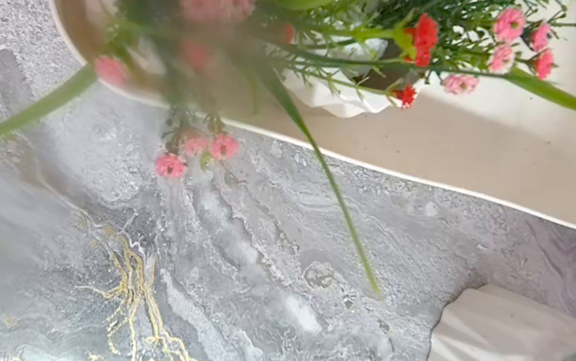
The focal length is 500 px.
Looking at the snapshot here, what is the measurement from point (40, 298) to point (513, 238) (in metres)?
0.334

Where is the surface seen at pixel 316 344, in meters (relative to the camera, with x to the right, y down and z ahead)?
(0.015, 0.100, 0.345)

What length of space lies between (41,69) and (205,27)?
0.525 feet

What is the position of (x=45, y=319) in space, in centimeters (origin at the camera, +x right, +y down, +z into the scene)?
(-13.6, 7.2, 26.6)

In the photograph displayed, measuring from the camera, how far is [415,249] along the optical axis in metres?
0.371

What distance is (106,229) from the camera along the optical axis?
0.275 metres

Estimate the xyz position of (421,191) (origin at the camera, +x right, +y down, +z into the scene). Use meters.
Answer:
(0.088, 0.006, 0.368)

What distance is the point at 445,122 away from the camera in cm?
36.5

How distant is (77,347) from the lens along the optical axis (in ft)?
0.904

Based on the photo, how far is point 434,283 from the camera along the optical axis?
381 mm

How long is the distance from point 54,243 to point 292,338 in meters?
0.161

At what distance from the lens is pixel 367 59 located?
15.6 centimetres

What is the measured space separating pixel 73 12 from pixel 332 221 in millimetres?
208

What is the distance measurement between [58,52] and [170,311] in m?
0.153

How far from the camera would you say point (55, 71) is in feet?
0.830

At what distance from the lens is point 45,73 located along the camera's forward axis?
0.251 meters

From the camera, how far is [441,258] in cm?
38.1

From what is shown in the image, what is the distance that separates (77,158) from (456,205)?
26.2cm
